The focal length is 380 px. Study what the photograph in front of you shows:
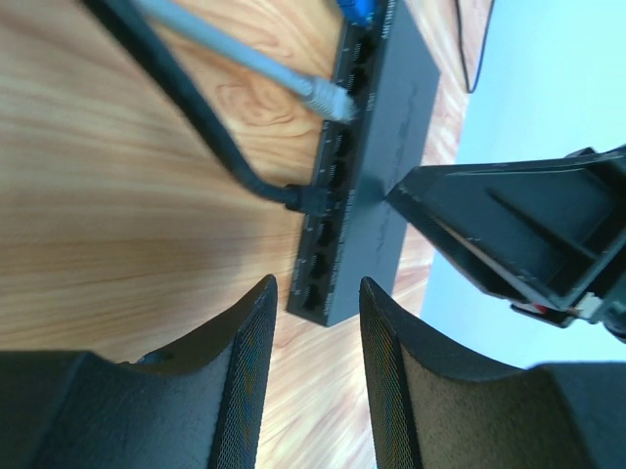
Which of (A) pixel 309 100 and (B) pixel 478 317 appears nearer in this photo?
(A) pixel 309 100

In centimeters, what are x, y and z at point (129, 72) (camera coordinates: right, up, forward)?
(-4.9, 4.2, 9.7)

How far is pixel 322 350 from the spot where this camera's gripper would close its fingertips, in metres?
0.115

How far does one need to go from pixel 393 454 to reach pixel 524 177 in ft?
0.416

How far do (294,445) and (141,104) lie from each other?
226mm

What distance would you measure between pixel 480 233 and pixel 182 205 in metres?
0.118

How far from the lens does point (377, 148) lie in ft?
0.608

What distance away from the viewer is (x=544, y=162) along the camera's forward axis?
0.508 ft

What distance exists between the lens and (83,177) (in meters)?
0.093

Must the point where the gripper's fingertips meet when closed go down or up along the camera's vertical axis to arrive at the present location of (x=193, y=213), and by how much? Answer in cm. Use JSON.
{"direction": "up", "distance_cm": 2.8}

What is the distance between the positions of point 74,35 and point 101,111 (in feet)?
0.055

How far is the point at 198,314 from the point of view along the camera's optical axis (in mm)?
140

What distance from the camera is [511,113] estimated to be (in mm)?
500

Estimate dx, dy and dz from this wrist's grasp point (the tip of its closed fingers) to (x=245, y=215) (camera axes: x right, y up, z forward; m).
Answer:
(-0.028, 0.029, 0.002)

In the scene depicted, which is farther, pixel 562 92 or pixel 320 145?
pixel 562 92

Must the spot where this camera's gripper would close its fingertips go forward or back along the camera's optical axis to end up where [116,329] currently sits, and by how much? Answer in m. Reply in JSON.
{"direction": "back", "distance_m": 0.038}

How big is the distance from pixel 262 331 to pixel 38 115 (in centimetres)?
7.6

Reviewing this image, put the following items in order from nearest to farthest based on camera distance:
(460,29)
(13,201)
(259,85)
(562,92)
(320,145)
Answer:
(13,201)
(259,85)
(320,145)
(460,29)
(562,92)

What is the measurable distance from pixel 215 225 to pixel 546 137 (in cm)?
49.3

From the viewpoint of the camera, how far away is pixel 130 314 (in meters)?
0.114

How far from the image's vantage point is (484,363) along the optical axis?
0.074m

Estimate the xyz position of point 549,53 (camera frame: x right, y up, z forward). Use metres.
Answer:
(0.290, 0.233, 0.476)

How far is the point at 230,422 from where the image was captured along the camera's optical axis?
75 mm

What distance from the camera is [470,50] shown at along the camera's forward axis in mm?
424

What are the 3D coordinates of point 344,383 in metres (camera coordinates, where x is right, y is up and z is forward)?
(0.020, -0.117, 0.304)

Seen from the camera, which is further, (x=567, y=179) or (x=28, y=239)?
(x=567, y=179)

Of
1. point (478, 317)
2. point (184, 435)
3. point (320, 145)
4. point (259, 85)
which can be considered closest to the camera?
point (184, 435)
